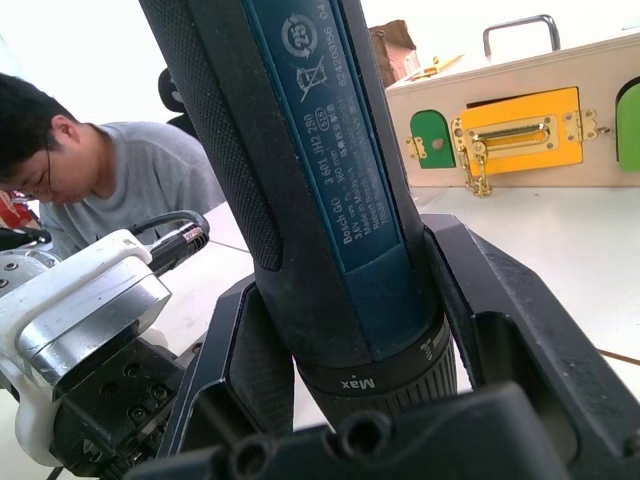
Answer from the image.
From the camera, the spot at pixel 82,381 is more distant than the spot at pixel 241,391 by 5.9 centimetres.
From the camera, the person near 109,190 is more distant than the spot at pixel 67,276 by 73.7 centimetres.
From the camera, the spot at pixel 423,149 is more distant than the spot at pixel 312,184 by 38.0 centimetres.
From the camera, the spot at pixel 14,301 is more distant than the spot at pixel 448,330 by 2.8 centimetres.
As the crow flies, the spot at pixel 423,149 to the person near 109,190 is 71.8 centimetres.
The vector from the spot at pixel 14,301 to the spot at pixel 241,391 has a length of 8.9 centimetres.
